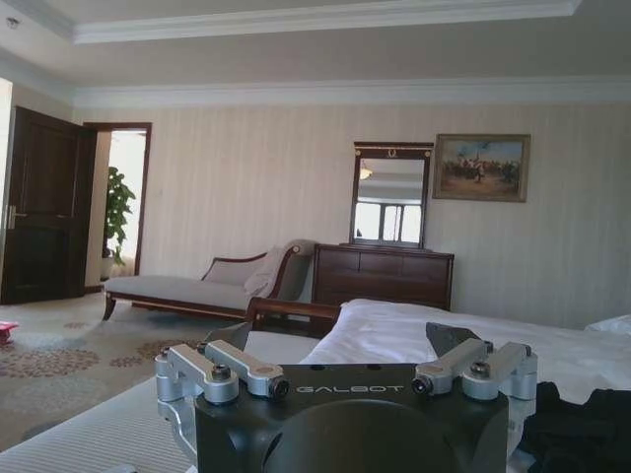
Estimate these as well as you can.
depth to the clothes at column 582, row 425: 0.47 metres
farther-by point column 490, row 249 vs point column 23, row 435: 1.91 metres
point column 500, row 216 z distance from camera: 3.47 metres
